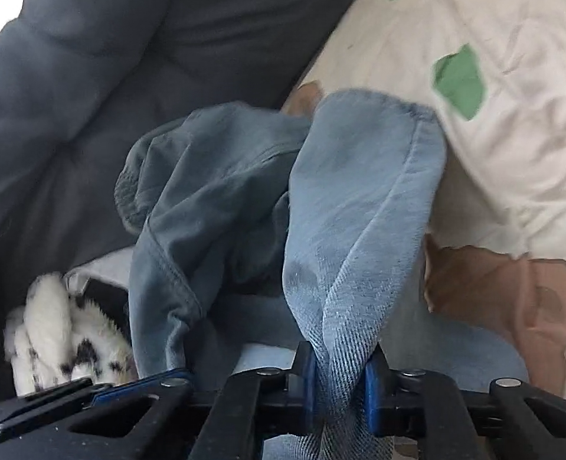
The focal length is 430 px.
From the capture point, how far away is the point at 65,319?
1.734 ft

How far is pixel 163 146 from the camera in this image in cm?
39.6

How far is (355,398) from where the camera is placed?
11.0cm

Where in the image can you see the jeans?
(346,227)

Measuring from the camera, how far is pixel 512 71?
31.7 centimetres

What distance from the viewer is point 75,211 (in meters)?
0.580

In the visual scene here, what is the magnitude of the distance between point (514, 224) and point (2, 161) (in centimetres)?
61.2

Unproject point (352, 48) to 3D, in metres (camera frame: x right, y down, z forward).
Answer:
(0.079, -0.221, 0.494)

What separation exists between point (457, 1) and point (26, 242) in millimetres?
646

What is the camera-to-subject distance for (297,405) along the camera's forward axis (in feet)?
0.290

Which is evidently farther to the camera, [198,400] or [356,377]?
[356,377]

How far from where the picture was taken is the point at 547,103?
0.289 metres

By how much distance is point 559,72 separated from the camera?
0.285m

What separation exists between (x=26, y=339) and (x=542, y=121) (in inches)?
25.34

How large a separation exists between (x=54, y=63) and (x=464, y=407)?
22.42 inches

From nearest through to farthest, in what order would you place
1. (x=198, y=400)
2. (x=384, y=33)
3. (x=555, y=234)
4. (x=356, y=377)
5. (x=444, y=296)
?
(x=198, y=400), (x=356, y=377), (x=555, y=234), (x=444, y=296), (x=384, y=33)

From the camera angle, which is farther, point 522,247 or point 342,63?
point 342,63

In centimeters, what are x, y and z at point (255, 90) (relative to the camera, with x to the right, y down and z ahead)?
(-3.7, -17.4, 52.8)
